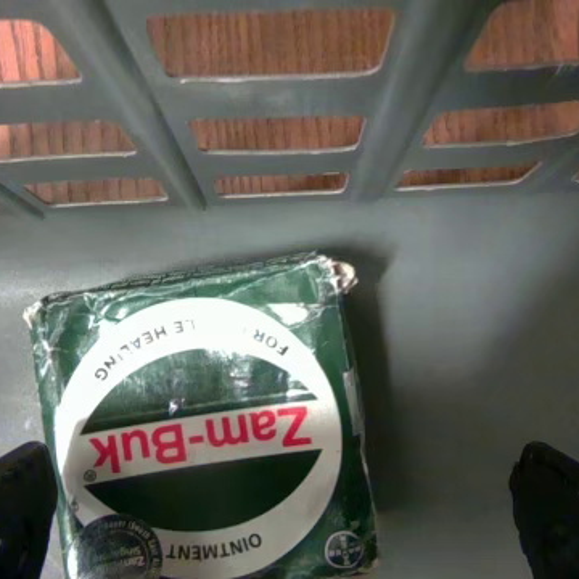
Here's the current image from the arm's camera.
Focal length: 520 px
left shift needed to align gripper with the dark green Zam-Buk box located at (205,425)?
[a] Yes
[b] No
[a] Yes
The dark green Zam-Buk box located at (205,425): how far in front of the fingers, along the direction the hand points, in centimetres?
0.9cm
